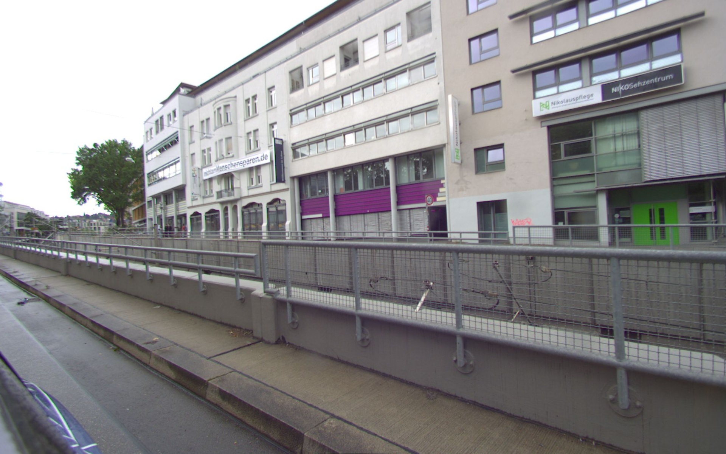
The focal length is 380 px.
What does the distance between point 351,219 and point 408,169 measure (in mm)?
6508

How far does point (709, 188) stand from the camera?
17.7 metres

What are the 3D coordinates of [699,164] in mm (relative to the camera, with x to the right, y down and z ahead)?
(15286, -2662, 16860)

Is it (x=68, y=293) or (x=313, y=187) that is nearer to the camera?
(x=68, y=293)

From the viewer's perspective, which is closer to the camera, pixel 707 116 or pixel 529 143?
pixel 707 116

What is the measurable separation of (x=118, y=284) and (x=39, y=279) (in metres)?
4.86

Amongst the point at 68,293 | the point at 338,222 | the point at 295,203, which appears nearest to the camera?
the point at 68,293

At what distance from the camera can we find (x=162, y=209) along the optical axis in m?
55.4

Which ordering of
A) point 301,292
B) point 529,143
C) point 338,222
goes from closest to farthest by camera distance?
point 301,292 < point 529,143 < point 338,222

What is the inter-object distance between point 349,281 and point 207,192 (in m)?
35.3

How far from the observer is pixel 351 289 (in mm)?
14316

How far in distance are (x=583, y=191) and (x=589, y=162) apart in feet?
4.93

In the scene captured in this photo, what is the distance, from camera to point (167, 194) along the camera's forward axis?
54.9 metres

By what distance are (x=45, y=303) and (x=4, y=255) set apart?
17.2m

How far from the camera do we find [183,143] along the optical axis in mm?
48210

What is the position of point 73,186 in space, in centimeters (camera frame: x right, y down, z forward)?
(-4981, -668, 6622)

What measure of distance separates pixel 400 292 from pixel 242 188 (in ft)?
100

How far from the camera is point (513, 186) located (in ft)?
71.4

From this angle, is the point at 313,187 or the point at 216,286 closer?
the point at 216,286

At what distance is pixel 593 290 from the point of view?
9153mm

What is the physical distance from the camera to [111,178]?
2765 inches

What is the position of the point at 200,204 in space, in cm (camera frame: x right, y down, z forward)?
(-1906, -251, 4573)

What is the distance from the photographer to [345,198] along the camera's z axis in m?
31.2
